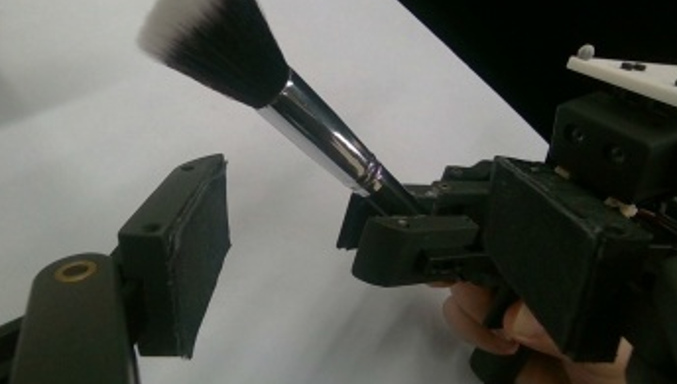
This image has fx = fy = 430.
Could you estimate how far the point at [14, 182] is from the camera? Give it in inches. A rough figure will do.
7 in.
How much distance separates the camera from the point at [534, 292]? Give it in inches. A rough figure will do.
It's 4 in away.
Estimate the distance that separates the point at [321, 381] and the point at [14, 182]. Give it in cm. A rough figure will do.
That's roughly 17 cm.
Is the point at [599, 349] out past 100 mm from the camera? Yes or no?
no
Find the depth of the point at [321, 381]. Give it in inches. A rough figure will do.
Maybe 8 in.
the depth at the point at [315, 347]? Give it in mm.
218 mm from the camera.
